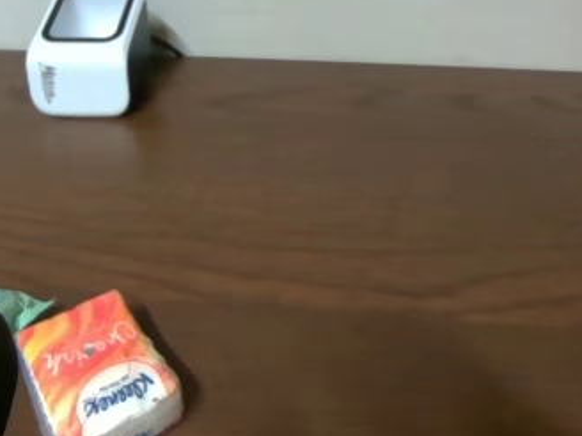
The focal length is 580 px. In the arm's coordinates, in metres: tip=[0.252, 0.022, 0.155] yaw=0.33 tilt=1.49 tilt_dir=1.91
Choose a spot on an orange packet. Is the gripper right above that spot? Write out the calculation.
Orange packet: at (103, 387)
Spot straight below the gripper: below the image
Error right in the image ~ -0.083 m
Error up in the image ~ 0.093 m
Image right, in the arm's axes = (cos(yaw), sin(yaw)) = (cos(0.33), sin(0.33)) = (0.946, 0.324)
Image up, in the arm's axes = (-sin(yaw), cos(yaw)) = (-0.324, 0.946)
Move = error right * image right + error up * image up = -0.083 * (0.946, 0.324) + 0.093 * (-0.324, 0.946) = (-0.109, 0.061) m
Target = tip + move = (0.252, 0.022) + (-0.109, 0.061) = (0.143, 0.083) m
Length of the move = sqrt((-0.109)**2 + 0.061**2) = 0.125 m
Lined up (within 0.02 m)? 0.125 >= 0.02, so no
